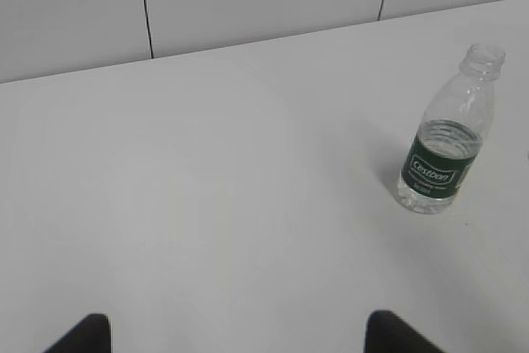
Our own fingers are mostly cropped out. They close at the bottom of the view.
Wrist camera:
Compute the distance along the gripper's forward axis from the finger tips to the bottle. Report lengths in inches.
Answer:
Roughly 12.2 inches.
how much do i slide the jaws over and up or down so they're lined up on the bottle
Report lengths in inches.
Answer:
Right: 7.7 inches; up: 0.3 inches.
